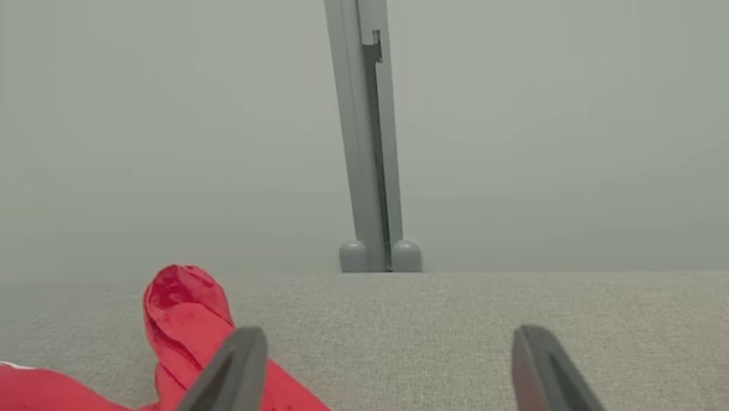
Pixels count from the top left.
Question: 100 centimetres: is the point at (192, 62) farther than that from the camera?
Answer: No.

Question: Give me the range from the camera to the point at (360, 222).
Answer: Around 82.6 centimetres.

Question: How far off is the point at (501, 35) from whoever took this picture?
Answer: Around 69.3 centimetres.

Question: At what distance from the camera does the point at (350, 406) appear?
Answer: Roughly 32.9 centimetres from the viewpoint.

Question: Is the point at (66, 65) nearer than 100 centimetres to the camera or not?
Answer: Yes.

